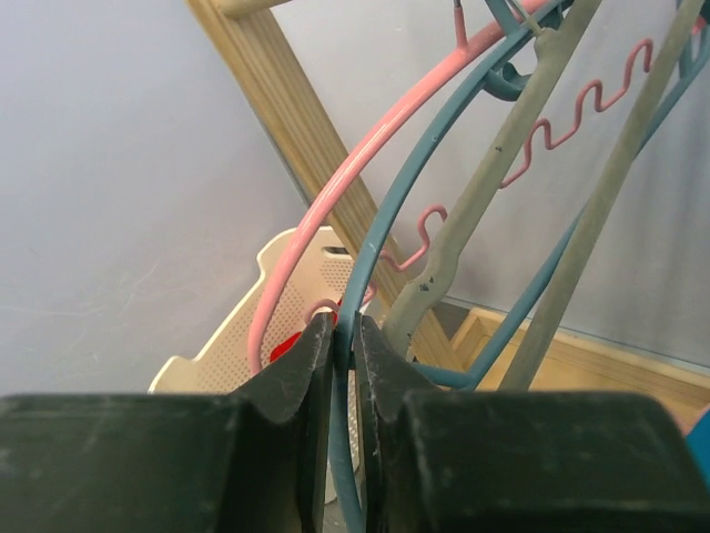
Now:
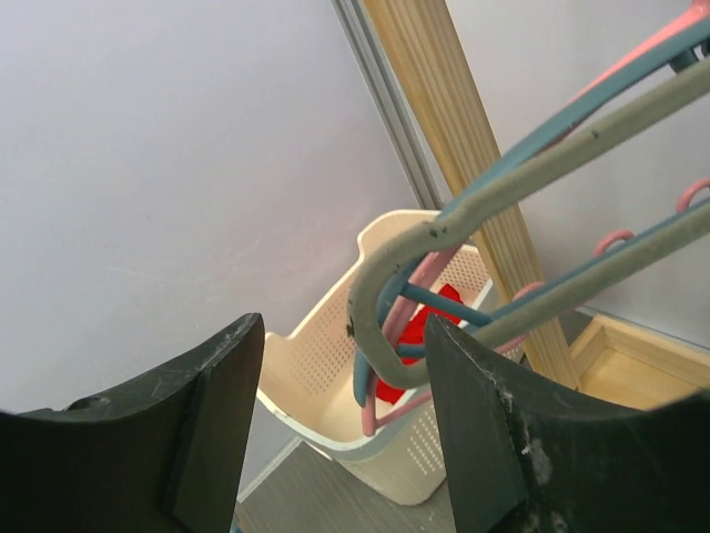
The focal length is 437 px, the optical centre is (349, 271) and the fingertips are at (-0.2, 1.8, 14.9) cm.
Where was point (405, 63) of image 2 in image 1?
[260, 99]
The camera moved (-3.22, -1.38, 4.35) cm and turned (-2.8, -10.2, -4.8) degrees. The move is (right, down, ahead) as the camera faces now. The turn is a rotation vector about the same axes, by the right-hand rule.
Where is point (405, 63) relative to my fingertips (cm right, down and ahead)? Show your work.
Match in image 1: (260, 99)
Lens distortion: small
Without the rotation = (260, 99) rotated by (2.8, 10.2, 4.8) degrees = (353, 73)
Disparity in x = 353 - 405 = -52 px
Pixels from centre = 353 - 349 = 4 px
Depth = (focal length * move right - pixels from centre * move ahead) / disparity = (437 * (-3.22) - 4 * 4.35) / (-52) = (-1407.14 - 17.4) / (-52) = -1424.54 / (-52) = 27.4 cm
Right of the camera = (x - centre x) * depth / focal length = (405 - 349) * 27.4 / 437 = 3.5 cm
Down from the camera = (y - centre y) * depth / focal length = (63 - 271) * 27.4 / 437 = -13.0 cm
From the fingertips = (right, down, depth) - fingertips = (3.5, -13.0, 27.4) - (-0.2, 1.8, 14.9) = (3.7, -14.8, 12.5) cm
Would closing now pinch that exact spot? no
